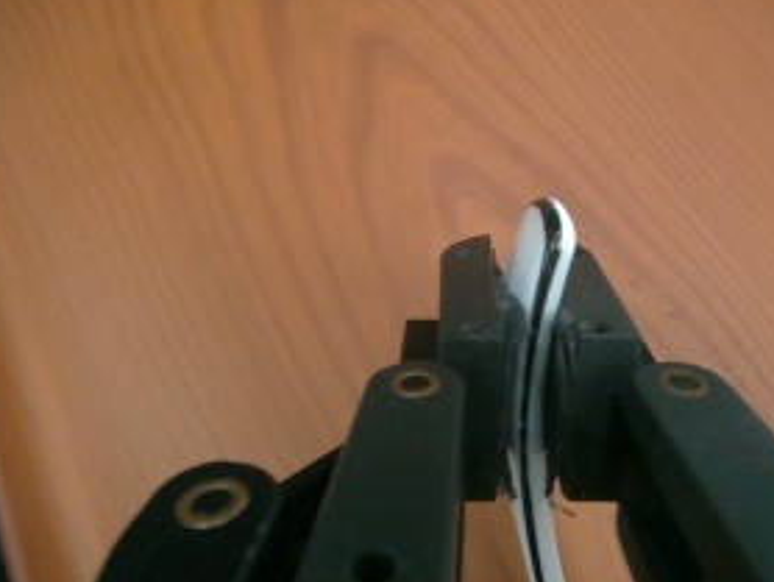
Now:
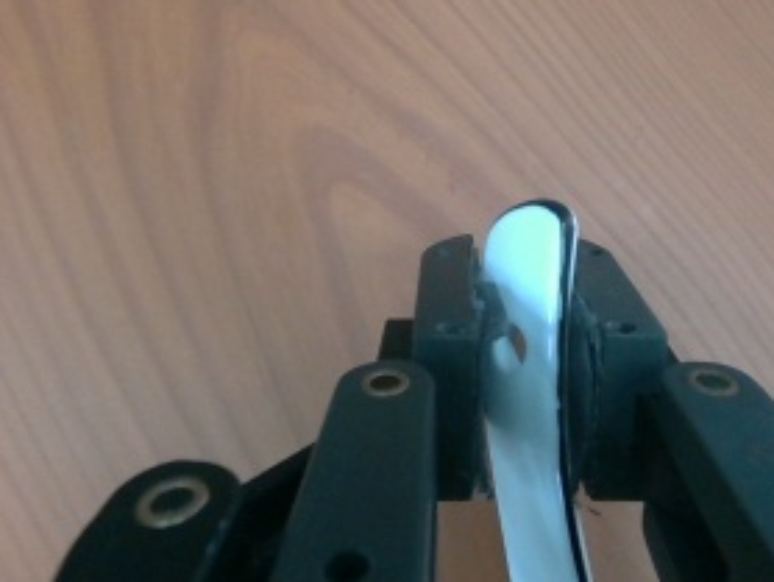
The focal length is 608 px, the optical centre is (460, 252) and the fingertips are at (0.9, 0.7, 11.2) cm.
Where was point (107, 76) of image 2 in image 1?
[282, 108]
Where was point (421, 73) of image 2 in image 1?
[530, 116]
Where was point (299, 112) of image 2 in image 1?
[433, 142]
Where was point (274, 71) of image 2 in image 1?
[414, 110]
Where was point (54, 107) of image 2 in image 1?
[240, 130]
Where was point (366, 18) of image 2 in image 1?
[487, 72]
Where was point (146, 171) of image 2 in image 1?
[312, 182]
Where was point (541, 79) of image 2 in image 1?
[624, 125]
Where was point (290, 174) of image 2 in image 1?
[426, 188]
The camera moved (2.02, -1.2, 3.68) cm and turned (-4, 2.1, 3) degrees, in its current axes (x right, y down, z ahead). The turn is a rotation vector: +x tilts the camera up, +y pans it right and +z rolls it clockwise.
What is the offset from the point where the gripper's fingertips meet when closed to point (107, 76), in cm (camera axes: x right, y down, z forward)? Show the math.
Same point in image 1: (282, 108)
Lens distortion: small
With the camera's turn undone = (282, 108) rotated by (4, -2.1, -3) degrees = (245, 71)
Shift in x = 245 - 107 = 138 px
Pixels from centre = 245 - 460 = -215 px
Depth = (focal length * move right - pixels from centre * move ahead) / shift = (608 * 2.02 - (-215) * 3.68) / 138 = (1228.16 - (-791.2)) / 138 = 2019.36 / 138 = 14.6 cm
Right of the camera = (x - centre x) * depth / focal length = (107 - 460) * 14.6 / 608 = -8.5 cm
Down from the camera = (y - centre y) * depth / focal length = (76 - 252) * 14.6 / 608 = -4.2 cm
From the fingertips = (right, down, depth) - fingertips = (-8.5, -4.2, 14.6) - (0.9, 0.7, 11.2) = (-9.4, -4.9, 3.4) cm
Would closing now pinch that exact spot? no
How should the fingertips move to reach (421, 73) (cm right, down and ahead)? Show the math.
Same point in image 1: (530, 116)
Lens distortion: small
With the camera's turn undone = (530, 116) rotated by (4, -2.1, -3) degrees = (500, 68)
Shift in x = 500 - 421 = 79 px
Pixels from centre = 500 - 460 = 40 px
Depth = (focal length * move right - pixels from centre * move ahead) / shift = (608 * 2.02 - 40 * 3.68) / 79 = (1228.16 - 147.2) / 79 = 1080.96 / 79 = 13.7 cm
Right of the camera = (x - centre x) * depth / focal length = (421 - 460) * 13.7 / 608 = -0.9 cm
Down from the camera = (y - centre y) * depth / focal length = (73 - 252) * 13.7 / 608 = -4.0 cm
From the fingertips = (right, down, depth) - fingertips = (-0.9, -4.0, 13.7) - (0.9, 0.7, 11.2) = (-1.8, -4.7, 2.5) cm
Would closing now pinch that exact spot? no
